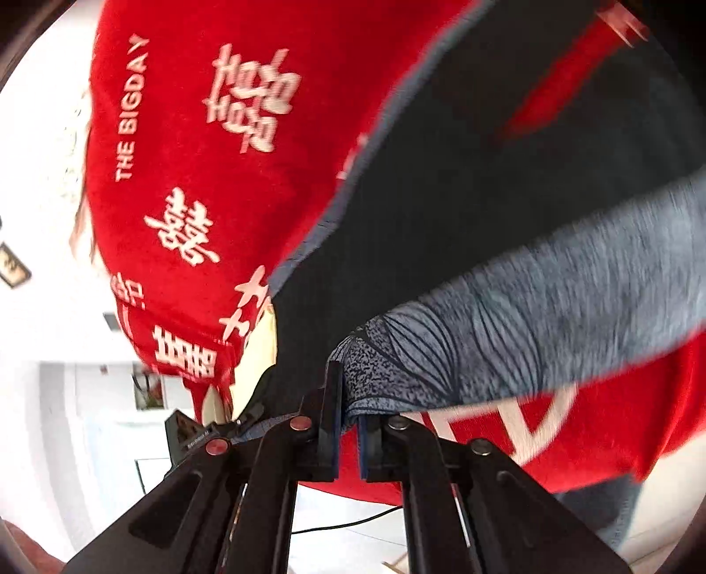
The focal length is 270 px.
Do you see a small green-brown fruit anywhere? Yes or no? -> No
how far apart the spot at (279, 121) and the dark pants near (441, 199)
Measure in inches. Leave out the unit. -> 10.9
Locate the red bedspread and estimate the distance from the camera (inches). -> (199, 177), 16.1 inches
